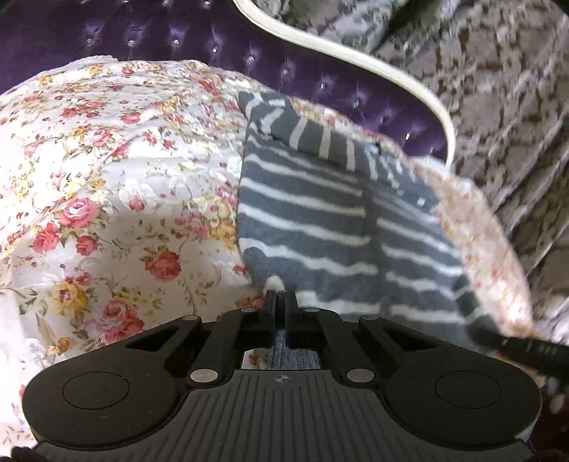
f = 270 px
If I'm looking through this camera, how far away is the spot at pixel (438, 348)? 66 mm
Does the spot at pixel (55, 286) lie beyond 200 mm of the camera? no
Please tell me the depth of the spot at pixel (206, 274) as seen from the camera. 167 mm
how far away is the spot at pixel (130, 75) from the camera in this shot 319 mm
